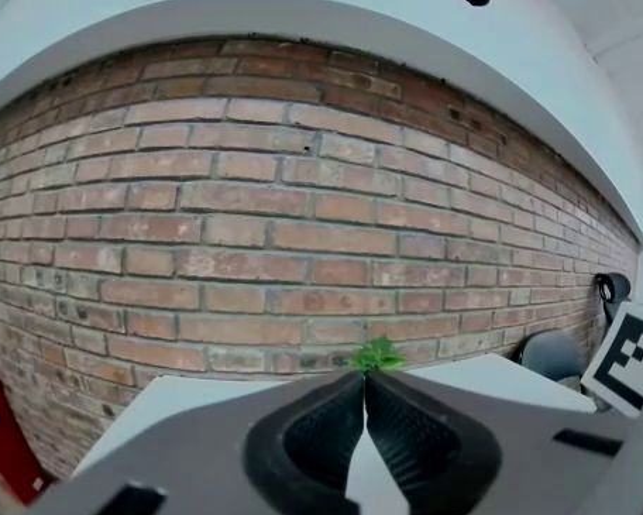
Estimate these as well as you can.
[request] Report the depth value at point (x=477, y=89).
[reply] 35cm
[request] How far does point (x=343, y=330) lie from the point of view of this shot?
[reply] 38cm
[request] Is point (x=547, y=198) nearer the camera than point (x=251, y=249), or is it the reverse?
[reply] point (x=251, y=249)
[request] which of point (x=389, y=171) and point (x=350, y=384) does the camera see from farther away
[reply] point (x=389, y=171)
